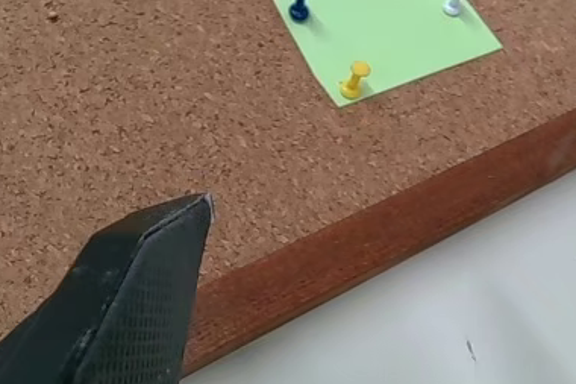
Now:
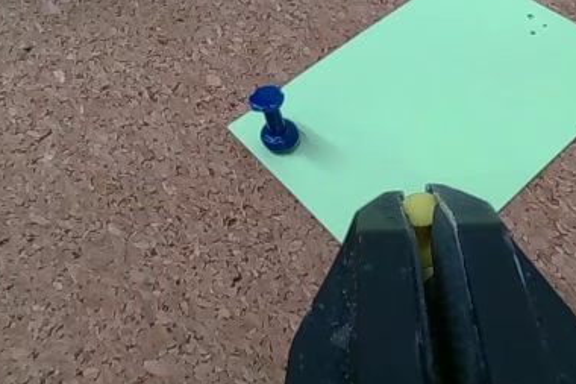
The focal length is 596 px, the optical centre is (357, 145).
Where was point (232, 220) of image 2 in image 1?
[262, 45]
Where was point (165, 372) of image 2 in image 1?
[214, 99]
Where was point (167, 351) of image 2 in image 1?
[216, 91]
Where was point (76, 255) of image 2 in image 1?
[179, 33]
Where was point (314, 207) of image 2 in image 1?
[305, 53]
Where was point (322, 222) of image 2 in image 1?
[307, 61]
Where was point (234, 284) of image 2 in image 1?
[255, 74]
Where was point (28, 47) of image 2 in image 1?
out of view
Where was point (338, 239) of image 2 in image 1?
[313, 71]
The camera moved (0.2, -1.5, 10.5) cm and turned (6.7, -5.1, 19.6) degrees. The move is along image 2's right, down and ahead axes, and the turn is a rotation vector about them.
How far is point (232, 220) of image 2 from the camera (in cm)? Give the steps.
Same point in image 1: (262, 45)
Lens distortion: small
Without the rotation = (262, 45) rotated by (-6.7, 5.1, -19.6) degrees = (300, 143)
Parallax in y = 143 - 220 = -77 px
Pixels from centre = 143 - 145 = -2 px
Depth = (focal length * move down - pixels from centre * move ahead) / parallax = (596 * (-1.5) - (-2) * 10.5) / (-77) = (-894 - (-21)) / (-77) = -873 / (-77) = 11.3 cm
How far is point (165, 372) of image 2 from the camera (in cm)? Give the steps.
Same point in image 1: (214, 99)
Lens distortion: small
Without the rotation = (214, 99) rotated by (-6.7, 5.1, -19.6) degrees = (273, 209)
Parallax in y = 209 - 372 = -163 px
Pixels from centre = 209 - 145 = 64 px
Depth = (focal length * move down - pixels from centre * move ahead) / parallax = (596 * (-1.5) - 64 * 10.5) / (-163) = (-894 - 672) / (-163) = -1566 / (-163) = 9.6 cm
